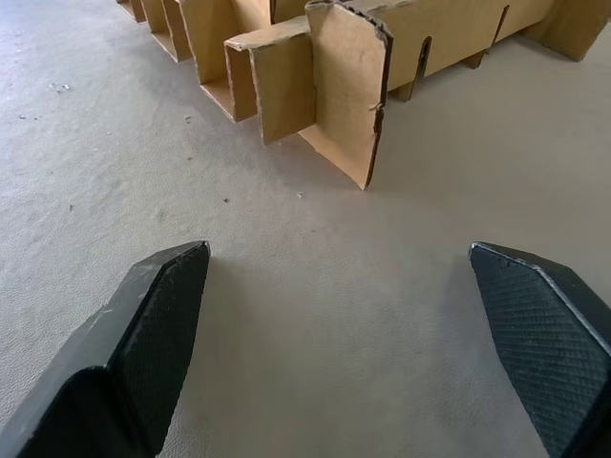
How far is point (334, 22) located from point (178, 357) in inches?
3.45

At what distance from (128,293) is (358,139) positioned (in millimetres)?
74

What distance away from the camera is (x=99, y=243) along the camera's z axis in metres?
0.11

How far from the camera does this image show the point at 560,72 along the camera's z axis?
172 mm

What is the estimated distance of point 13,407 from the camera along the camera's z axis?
78 mm

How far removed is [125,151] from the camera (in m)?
0.13

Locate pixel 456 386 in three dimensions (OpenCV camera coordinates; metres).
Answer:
(0.035, 0.036, 0.087)

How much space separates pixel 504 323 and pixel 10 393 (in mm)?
111

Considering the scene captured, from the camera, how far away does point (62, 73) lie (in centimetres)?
16.0

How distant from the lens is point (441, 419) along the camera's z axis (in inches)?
3.25

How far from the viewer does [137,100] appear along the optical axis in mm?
149

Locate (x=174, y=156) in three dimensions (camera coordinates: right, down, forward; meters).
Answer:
(-0.046, -0.026, 0.130)

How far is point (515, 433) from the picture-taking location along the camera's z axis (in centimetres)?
8.1

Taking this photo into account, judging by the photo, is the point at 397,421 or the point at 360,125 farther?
the point at 360,125

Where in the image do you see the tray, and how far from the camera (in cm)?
(326, 67), 10.7 cm

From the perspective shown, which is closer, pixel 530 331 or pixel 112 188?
pixel 530 331

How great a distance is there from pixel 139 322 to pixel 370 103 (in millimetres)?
76

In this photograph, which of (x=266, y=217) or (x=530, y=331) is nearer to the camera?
(x=530, y=331)
